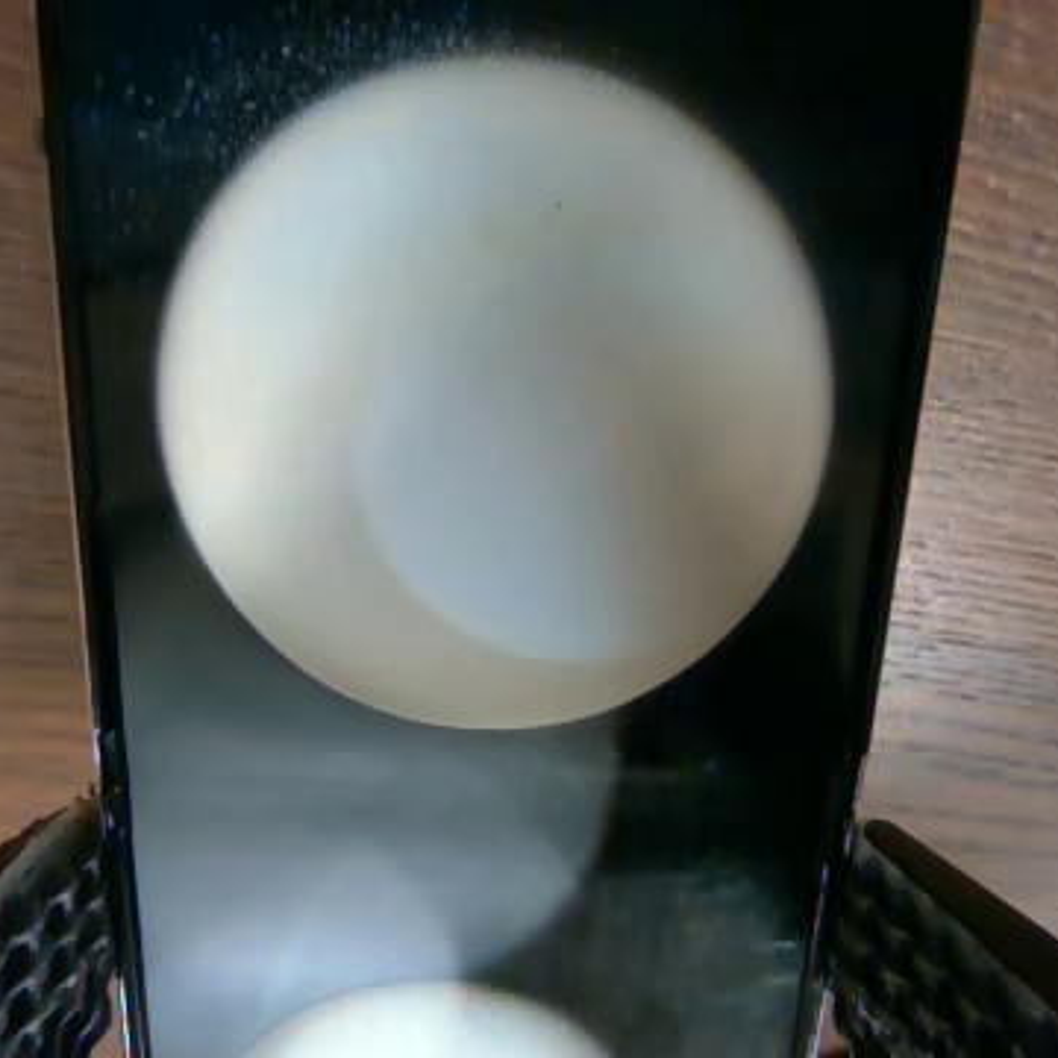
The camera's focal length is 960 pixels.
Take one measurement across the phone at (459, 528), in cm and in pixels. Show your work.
Actual span ≈ 6.5 cm
Edges: (80, 528), (897, 528)
Span in the image = 897 − 80 = 817 px
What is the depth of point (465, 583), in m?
0.075
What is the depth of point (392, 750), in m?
0.082
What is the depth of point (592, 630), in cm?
7.8
